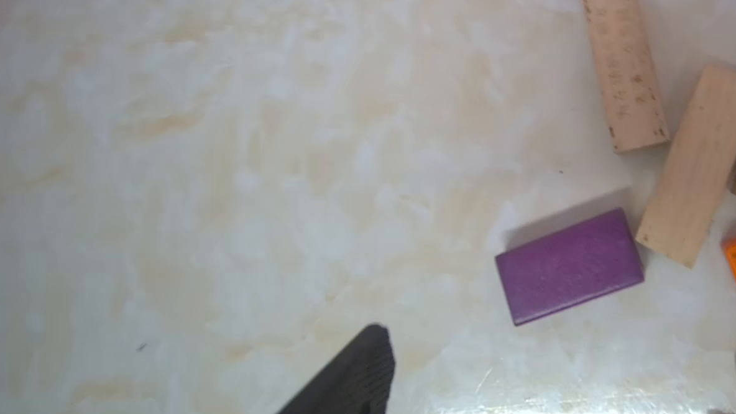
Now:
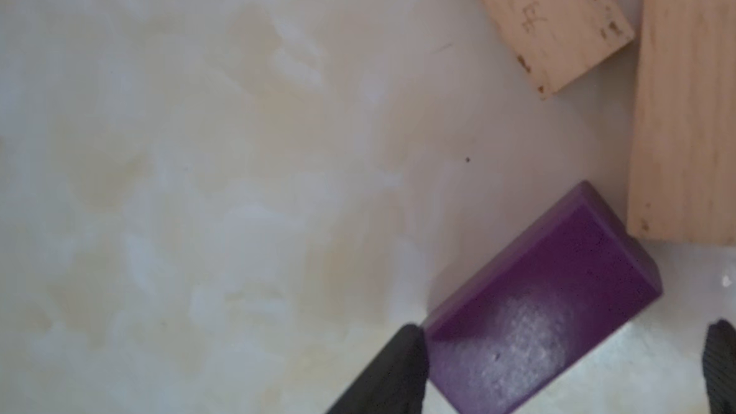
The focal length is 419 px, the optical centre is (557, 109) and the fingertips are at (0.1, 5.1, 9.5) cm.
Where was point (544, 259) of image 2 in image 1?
[583, 237]
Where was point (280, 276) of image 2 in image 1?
[433, 195]
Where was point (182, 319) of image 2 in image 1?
[369, 198]
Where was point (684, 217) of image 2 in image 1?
[667, 241]
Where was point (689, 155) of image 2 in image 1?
[679, 210]
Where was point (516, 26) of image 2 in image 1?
[614, 113]
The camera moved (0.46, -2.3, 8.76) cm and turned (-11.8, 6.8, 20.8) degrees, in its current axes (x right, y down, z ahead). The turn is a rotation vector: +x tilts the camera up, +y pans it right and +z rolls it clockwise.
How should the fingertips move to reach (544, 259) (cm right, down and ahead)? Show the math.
Same point in image 1: (583, 237)
Lens distortion: small
With the camera's turn undone = (583, 237) rotated by (11.8, -6.8, -20.8) degrees = (561, 140)
Shift in y = 140 - 259 = -119 px
Pixels from centre = 140 - 109 = 31 px
Depth = (focal length × move down - pixels from centre × move ahead) / shift = (419 × (-2.3) - 31 × 8.76) / (-119) = (-963.7 - 271.56) / (-119) = -1235.26 / (-119) = 10.4 cm
Right of the camera ≈ -0.3 cm
Down from the camera ≈ 3.5 cm
From the fingertips = (right, down, depth) - fingertips = (-0.3, 3.5, 10.4) - (0.1, 5.1, 9.5) = (-0.4, -1.6, 0.9) cm
Is that point where the fingertips would close? maybe
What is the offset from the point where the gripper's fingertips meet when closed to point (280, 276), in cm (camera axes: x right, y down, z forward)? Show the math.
Same point in image 1: (433, 195)
Lens distortion: small
With the camera's turn undone = (433, 195) rotated by (11.8, -6.8, -20.8) degrees = (407, 158)
Shift in x = 407 - 280 = 127 px
Pixels from centre = 407 - 557 = -150 px
Depth = (focal length × move right - pixels from centre × move ahead) / shift = (419 × 0.46 - (-150) × 8.76) / 127 = (192.74 - (-1314)) / 127 = 1506.74 / 127 = 11.9 cm
Right of the camera ≈ -8.0 cm
Down from the camera ≈ 4.4 cm
From the fingertips = (right, down, depth) - fingertips = (-8.0, 4.4, 11.9) - (0.1, 5.1, 9.5) = (-8.1, -0.7, 2.4) cm
Is that point where the fingertips would close? no
